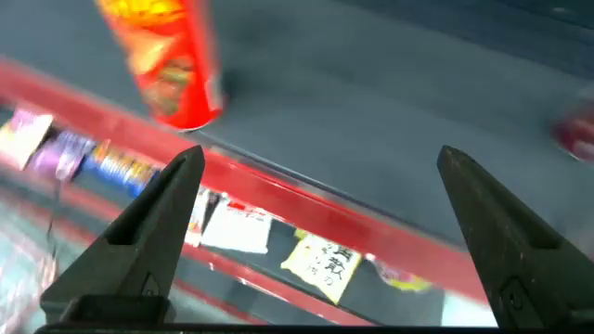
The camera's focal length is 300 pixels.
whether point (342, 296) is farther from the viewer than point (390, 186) Yes.
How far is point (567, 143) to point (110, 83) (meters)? 0.463m.
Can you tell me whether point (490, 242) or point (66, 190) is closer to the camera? Point (490, 242).
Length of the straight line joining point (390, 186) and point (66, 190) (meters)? 0.735m.
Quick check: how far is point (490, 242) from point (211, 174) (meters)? 0.235m.
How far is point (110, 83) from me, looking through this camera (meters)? 0.308m.
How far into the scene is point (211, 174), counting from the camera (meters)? 0.282m.
